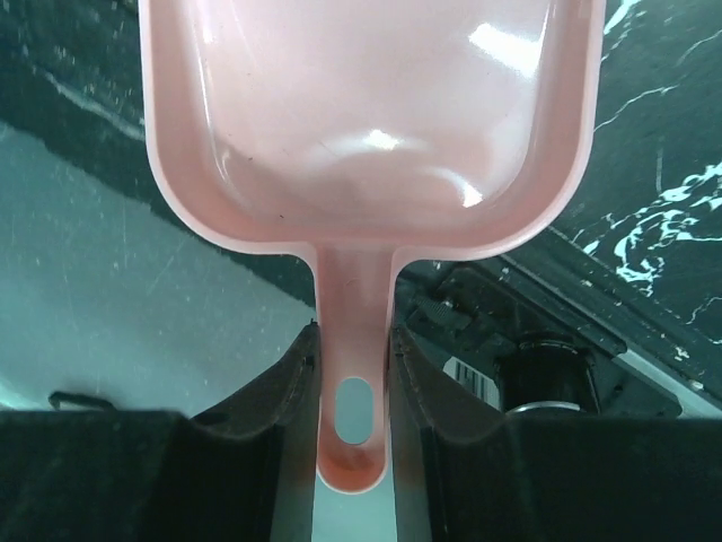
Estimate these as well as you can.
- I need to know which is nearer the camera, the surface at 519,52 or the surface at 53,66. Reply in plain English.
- Of the surface at 519,52 and the surface at 53,66, the one in front from the camera's view is the surface at 519,52.
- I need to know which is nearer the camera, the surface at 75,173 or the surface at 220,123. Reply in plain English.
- Of the surface at 75,173 and the surface at 220,123, the one in front from the camera's view is the surface at 220,123.
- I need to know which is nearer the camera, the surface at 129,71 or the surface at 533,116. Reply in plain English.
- Of the surface at 129,71 and the surface at 533,116, the one in front from the camera's view is the surface at 533,116.
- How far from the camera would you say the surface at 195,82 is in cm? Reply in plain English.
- The camera is separated from the surface at 195,82 by 15.5 centimetres.
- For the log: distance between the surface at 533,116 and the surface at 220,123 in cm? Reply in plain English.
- The distance of the surface at 533,116 from the surface at 220,123 is about 10.9 centimetres.
